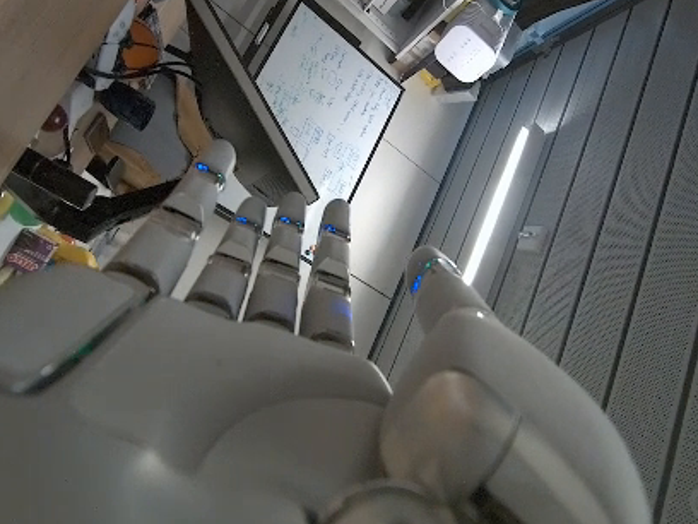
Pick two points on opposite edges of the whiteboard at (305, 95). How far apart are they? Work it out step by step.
True size: about 75.1 cm
Opposite edges: (266, 62), (371, 152)
Size in pixels = sqrt((371 - 266)^2 + (152 - 62)^2) = 138 px
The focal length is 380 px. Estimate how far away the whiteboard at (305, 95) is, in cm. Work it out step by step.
Depth = focal length * true size / size in pixels = 380 * 75.1 / 138 = 206.8 cm
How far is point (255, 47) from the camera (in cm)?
205.5
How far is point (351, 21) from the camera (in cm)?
239.0
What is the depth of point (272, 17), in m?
2.077
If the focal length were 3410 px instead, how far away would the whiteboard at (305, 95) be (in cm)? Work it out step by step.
Depth = focal length * true size / size in pixels = 3410 * 75.1 / 138 = 1855.7 cm
